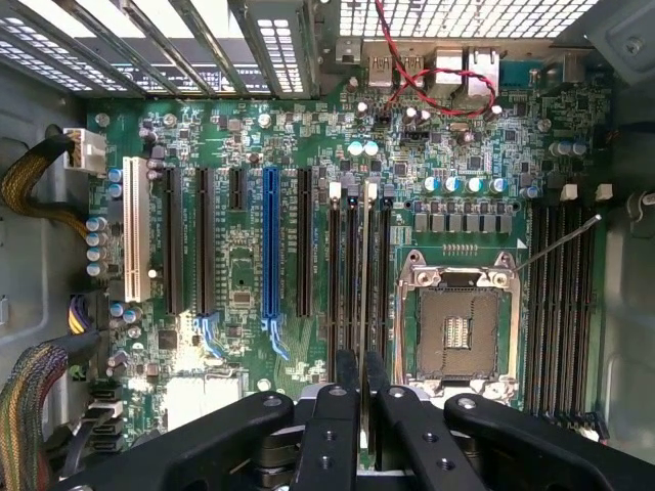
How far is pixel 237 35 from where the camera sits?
16.5cm

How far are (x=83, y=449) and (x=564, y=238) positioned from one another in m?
0.285

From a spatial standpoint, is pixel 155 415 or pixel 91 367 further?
pixel 155 415

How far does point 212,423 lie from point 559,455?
75 millimetres

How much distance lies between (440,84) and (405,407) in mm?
182

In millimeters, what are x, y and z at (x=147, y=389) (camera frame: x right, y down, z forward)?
(-115, 90, 258)

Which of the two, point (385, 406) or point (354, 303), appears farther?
point (354, 303)

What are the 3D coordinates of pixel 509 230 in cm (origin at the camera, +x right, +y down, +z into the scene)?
(11.0, -1.2, 24.3)

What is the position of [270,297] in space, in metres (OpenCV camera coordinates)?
(-0.034, 0.029, 0.247)

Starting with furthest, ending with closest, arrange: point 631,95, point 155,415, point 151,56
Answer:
1. point 155,415
2. point 631,95
3. point 151,56

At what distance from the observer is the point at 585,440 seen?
85 millimetres

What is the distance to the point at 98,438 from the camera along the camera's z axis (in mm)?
251

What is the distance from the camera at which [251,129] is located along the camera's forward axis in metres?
0.248

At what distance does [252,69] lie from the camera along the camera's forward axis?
0.202 m

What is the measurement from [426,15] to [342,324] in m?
0.173

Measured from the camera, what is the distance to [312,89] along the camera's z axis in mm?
232

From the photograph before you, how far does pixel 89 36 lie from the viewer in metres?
0.168

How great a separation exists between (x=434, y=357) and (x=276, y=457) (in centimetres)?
17.5

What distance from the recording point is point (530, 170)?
24.7 centimetres

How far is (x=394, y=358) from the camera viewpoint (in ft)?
0.832

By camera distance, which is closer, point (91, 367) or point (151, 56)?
point (151, 56)

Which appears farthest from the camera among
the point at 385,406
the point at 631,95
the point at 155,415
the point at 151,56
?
the point at 155,415

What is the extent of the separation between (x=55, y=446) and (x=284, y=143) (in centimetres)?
23.7
